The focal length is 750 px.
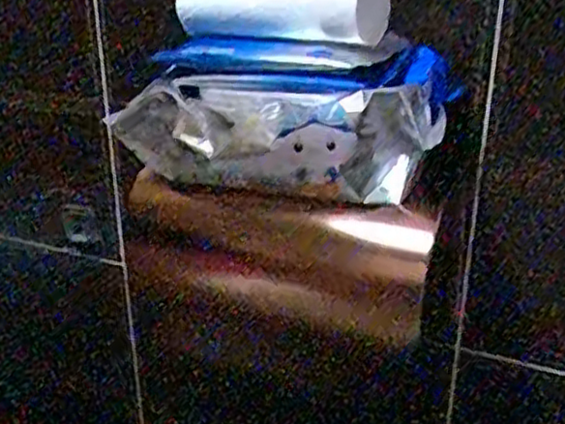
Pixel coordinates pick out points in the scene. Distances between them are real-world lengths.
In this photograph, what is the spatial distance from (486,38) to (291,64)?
0.123 meters

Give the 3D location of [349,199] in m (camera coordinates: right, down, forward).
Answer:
(0.039, -0.007, 0.432)

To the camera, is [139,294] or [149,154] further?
[139,294]

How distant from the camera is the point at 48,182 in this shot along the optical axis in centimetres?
66.8

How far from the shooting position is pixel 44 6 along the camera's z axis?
0.608 m

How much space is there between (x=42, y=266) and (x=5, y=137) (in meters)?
0.124

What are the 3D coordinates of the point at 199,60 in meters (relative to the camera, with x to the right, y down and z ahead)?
(-0.054, -0.099, 0.484)

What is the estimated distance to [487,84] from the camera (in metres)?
0.475

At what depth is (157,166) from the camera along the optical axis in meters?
0.477

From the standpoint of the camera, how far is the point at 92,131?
63.4cm

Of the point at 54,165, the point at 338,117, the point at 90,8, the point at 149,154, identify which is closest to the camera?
the point at 338,117

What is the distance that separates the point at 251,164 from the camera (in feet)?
1.448

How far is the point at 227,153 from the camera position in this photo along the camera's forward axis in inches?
17.08

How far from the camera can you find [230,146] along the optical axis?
42.6 cm

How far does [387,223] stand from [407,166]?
35 millimetres

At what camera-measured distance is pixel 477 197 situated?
0.522 metres

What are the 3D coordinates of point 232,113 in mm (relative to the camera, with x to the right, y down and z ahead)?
(-30, -58, 441)

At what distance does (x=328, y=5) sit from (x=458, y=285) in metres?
0.252

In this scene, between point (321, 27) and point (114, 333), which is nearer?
point (321, 27)

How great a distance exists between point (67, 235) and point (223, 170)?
283mm

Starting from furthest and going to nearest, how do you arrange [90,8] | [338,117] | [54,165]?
[54,165] → [90,8] → [338,117]

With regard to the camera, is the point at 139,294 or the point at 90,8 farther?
the point at 139,294

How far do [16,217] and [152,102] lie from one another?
0.946 ft
